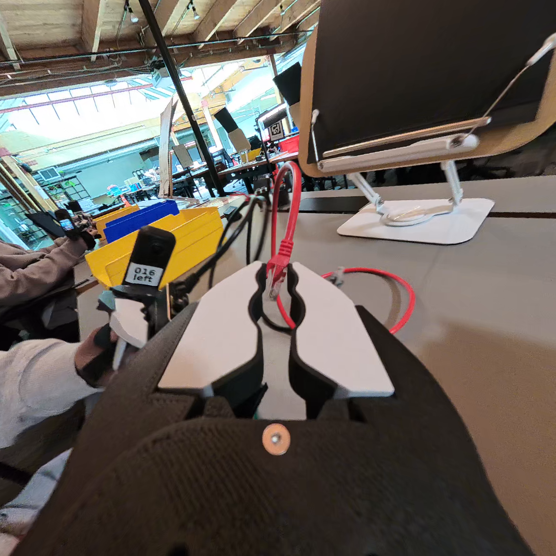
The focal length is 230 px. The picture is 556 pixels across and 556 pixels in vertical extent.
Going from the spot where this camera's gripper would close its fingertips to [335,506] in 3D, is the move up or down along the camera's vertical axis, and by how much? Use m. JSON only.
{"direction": "down", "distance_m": 0.048}

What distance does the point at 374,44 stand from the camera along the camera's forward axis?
31.7 cm

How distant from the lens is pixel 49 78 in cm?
428.6

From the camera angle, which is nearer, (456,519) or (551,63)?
(456,519)

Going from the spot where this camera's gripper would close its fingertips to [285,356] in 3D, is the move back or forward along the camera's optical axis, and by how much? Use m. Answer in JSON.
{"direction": "forward", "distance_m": 0.119}

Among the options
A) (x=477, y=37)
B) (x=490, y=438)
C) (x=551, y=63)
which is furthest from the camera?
(x=477, y=37)

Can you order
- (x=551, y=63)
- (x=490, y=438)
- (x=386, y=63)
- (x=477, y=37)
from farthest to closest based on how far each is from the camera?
(x=386, y=63) → (x=477, y=37) → (x=551, y=63) → (x=490, y=438)

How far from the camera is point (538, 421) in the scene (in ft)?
0.512

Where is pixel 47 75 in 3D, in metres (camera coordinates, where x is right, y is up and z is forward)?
(-4.162, 3.659, 4.214)

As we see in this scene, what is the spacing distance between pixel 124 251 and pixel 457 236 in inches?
29.21

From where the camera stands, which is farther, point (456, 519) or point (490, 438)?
point (490, 438)

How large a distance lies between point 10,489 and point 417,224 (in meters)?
1.819

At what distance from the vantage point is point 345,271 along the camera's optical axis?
14.33 inches

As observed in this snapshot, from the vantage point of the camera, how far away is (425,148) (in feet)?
0.917

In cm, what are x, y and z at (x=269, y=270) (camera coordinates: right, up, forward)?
(-0.5, 0.4, 14.3)

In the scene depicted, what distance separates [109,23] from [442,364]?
6.911 metres

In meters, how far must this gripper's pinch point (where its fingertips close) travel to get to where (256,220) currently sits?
0.631

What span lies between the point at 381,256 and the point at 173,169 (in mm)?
5531

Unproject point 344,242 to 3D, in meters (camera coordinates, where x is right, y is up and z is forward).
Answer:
(0.127, 0.067, 0.446)

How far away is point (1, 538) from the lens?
0.236 metres

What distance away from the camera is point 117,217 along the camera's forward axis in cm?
129.0

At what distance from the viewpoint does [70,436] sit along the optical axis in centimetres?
113.9

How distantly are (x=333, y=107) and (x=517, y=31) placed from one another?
21.1cm

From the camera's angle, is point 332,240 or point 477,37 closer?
point 477,37

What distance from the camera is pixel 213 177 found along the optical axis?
1709 mm

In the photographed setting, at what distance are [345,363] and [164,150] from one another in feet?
4.761

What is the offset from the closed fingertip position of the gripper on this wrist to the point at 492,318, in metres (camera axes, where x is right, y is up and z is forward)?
(0.209, -0.046, 0.082)
